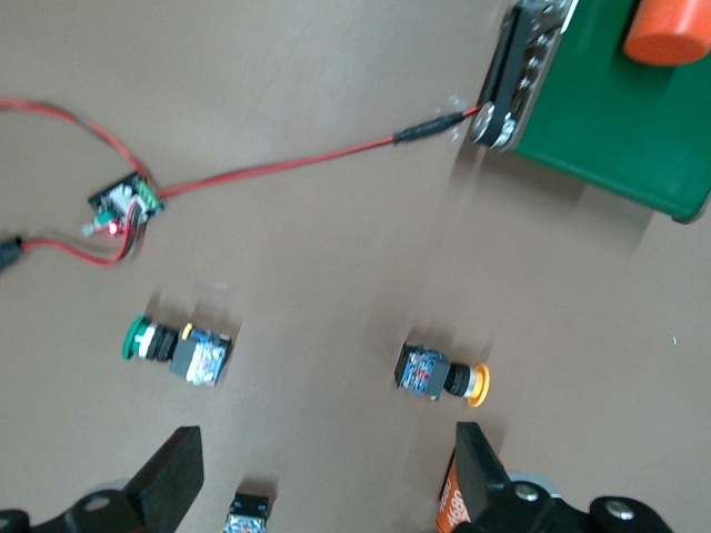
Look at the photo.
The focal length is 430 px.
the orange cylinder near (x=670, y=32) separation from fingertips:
11.9in
